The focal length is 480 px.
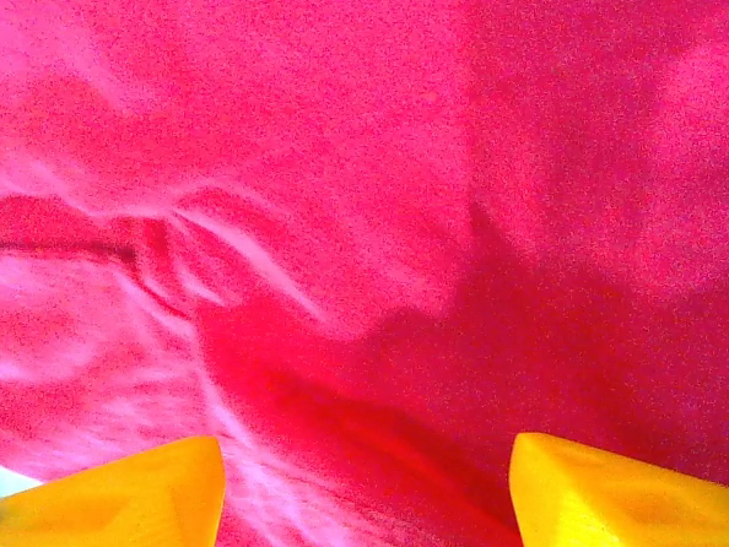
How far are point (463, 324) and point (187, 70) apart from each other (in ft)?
0.335

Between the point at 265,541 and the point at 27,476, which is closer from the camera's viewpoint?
the point at 265,541

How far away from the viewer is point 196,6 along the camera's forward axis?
0.127 meters

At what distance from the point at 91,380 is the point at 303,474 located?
0.109m

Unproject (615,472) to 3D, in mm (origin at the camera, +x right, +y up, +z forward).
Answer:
(38, -30, 73)

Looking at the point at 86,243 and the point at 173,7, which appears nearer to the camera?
the point at 173,7

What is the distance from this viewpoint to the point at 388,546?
0.453 feet

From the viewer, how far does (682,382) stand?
100mm

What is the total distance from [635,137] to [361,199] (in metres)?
0.061

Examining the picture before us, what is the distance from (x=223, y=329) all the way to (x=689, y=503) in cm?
12.0

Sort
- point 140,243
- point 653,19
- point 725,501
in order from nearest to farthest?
point 725,501 < point 653,19 < point 140,243

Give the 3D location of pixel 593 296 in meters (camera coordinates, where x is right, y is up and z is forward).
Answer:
(0.049, -0.005, 0.104)

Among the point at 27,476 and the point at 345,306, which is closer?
the point at 345,306

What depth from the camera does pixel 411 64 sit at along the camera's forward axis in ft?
0.355

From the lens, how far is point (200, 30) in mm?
130

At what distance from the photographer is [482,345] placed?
0.381 feet

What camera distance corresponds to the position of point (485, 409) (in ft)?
0.392

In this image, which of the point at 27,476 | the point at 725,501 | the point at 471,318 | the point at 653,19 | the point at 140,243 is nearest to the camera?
the point at 725,501

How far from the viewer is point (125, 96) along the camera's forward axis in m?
0.145

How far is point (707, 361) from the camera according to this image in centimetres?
9.7

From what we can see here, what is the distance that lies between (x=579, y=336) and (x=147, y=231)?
0.128 meters

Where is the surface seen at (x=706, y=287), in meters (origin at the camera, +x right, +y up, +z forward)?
(0.067, -0.003, 0.095)

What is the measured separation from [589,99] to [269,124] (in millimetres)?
77
